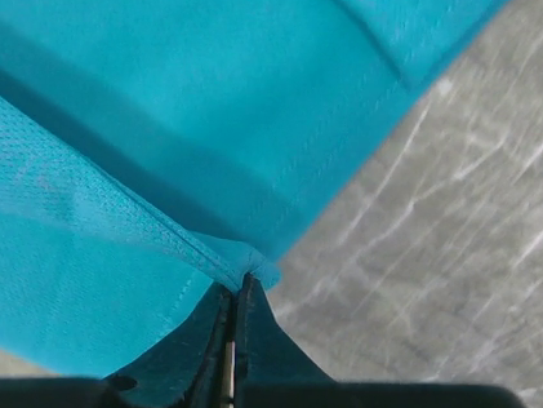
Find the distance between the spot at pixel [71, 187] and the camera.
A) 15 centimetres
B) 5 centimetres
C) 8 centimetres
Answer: A)
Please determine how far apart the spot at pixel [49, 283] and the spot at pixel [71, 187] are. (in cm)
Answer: 4 centimetres
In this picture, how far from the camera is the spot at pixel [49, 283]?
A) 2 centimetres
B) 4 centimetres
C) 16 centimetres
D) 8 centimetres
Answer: C)
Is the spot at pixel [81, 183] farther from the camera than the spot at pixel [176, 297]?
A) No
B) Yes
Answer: A)
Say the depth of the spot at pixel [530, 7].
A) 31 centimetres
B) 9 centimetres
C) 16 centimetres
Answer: C)
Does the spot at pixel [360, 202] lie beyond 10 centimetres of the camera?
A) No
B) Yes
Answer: B)
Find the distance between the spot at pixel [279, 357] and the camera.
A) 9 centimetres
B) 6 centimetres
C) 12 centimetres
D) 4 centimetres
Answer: A)
